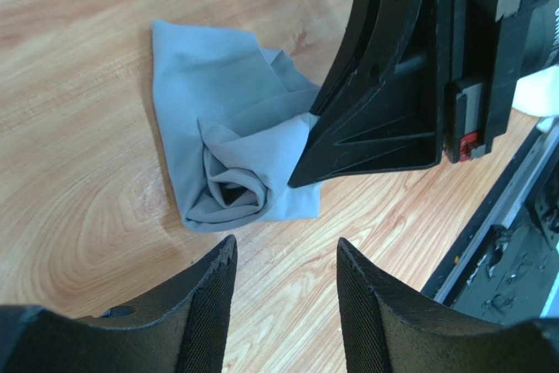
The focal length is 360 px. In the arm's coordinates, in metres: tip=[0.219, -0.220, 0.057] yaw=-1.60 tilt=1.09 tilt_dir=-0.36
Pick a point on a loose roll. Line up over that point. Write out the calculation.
Loose roll: at (234, 192)
Going straight down, the gripper lands at: (234, 246)
Offset right in the image ≈ -0.006 m
Offset up in the image ≈ 0.028 m
Image right, in the arm's axes = (cos(yaw), sin(yaw)) = (cos(-1.60), sin(-1.60)) = (-0.029, -1.000)
Image up, in the arm's axes = (-sin(yaw), cos(yaw)) = (1.000, -0.029)
Move = offset right * image right + offset up * image up = -0.006 * (-0.029, -1.000) + 0.028 * (1.000, -0.029) = (0.028, 0.005) m
Goal = tip + move = (0.219, -0.220) + (0.028, 0.005) = (0.247, -0.215) m
Distance to move = sqrt(0.028^2 + 0.005^2) = 0.028 m
Lined up already (within 0.02 m)? 0.028 >= 0.02, so no
